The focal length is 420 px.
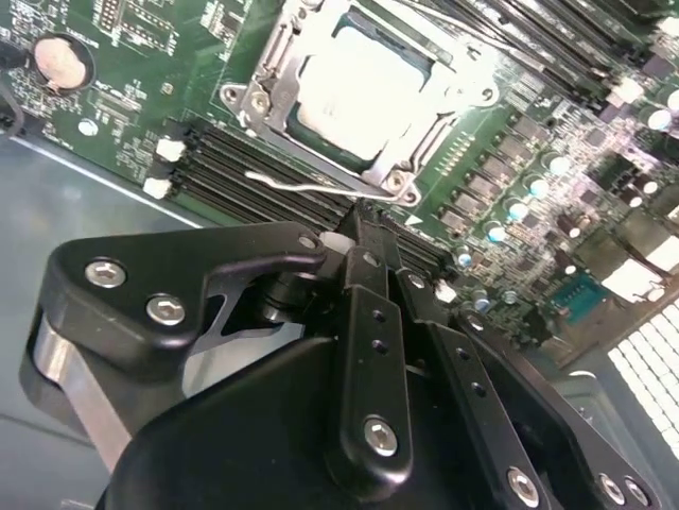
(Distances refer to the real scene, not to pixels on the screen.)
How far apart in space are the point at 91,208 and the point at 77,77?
58mm

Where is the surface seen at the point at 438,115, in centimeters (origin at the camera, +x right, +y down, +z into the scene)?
(4.3, -5.9, 17.9)

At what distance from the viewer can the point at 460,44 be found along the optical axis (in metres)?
0.166

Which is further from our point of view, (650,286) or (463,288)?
(463,288)

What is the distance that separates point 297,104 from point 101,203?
103 mm

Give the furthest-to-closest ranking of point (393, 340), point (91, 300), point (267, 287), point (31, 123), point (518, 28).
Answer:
point (31, 123) > point (518, 28) > point (267, 287) > point (393, 340) > point (91, 300)

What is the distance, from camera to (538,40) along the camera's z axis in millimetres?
164

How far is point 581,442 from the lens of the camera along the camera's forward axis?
8.6 cm

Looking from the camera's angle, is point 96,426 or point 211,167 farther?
point 211,167

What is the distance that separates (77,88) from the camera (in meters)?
0.179

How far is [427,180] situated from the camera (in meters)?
0.199

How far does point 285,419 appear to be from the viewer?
0.066 meters

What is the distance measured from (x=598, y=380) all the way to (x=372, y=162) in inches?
5.92

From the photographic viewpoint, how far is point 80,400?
68 millimetres

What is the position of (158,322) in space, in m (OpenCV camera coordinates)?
(-0.028, 0.011, 0.067)

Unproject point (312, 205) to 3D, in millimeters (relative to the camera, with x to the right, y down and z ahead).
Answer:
(-12, -23, 205)

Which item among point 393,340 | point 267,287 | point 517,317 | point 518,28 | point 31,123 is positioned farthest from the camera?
point 517,317

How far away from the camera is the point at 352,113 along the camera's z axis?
0.175 metres

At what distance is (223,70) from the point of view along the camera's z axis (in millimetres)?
176

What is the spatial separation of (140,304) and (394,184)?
0.145m

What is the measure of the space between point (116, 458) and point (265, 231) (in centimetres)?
5.8

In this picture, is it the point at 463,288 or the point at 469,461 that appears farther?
the point at 463,288

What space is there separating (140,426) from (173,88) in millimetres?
159
